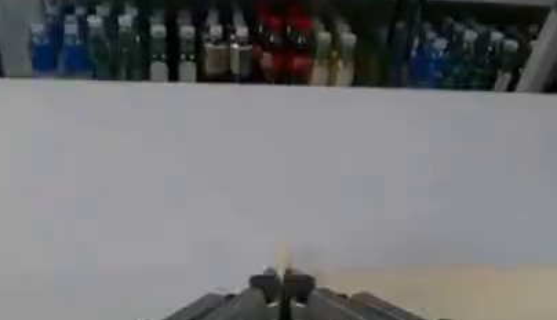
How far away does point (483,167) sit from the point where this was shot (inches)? That's 14.7 in.
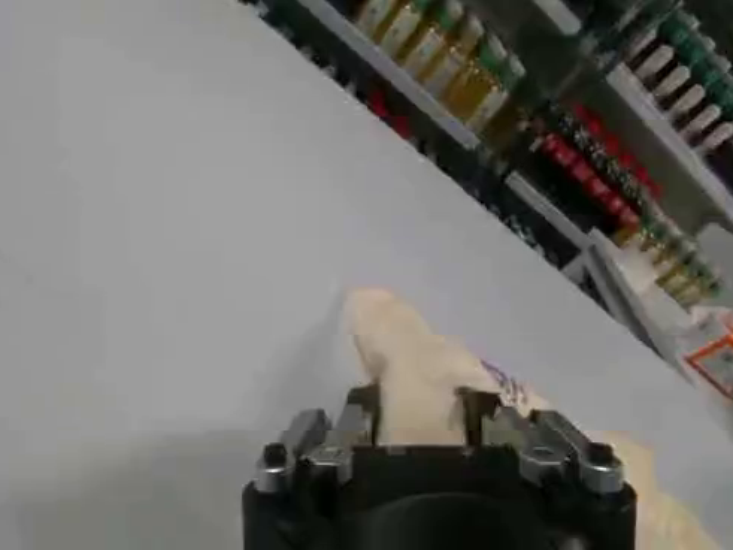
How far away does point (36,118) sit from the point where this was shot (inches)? That's 8.1 in.
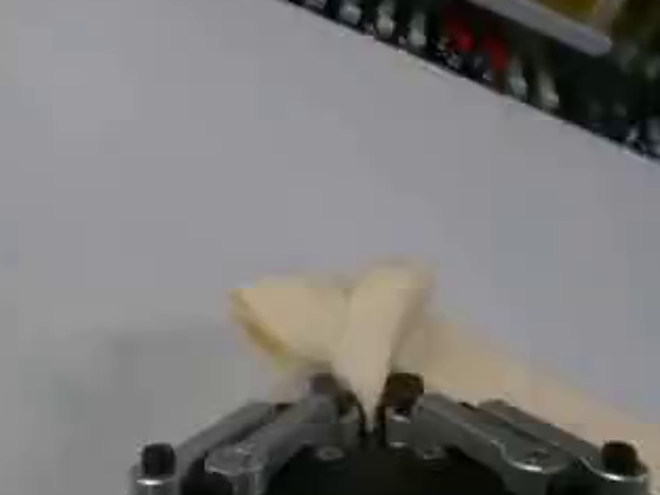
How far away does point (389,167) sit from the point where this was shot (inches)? That's 16.8 in.
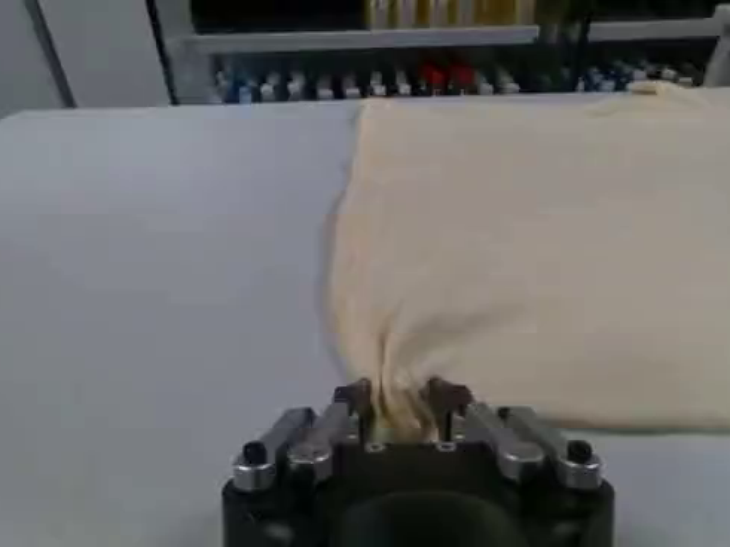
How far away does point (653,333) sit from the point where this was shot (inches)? That's 9.4 in.
